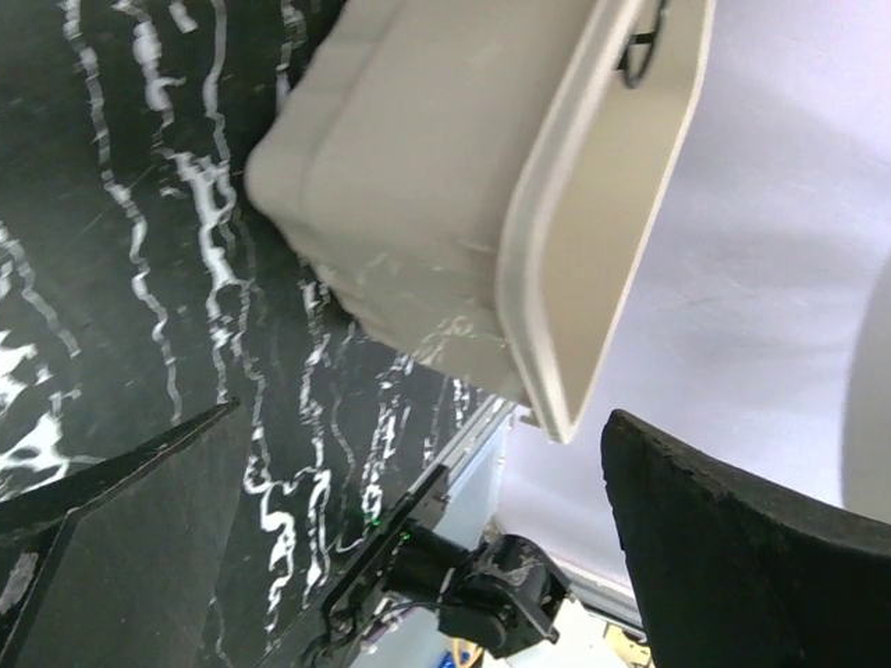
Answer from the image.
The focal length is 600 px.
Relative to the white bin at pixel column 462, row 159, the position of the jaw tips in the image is lower.
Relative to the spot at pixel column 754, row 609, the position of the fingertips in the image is higher.
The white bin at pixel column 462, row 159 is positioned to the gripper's right.
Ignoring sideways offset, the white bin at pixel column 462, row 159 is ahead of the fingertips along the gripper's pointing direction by 97 mm.
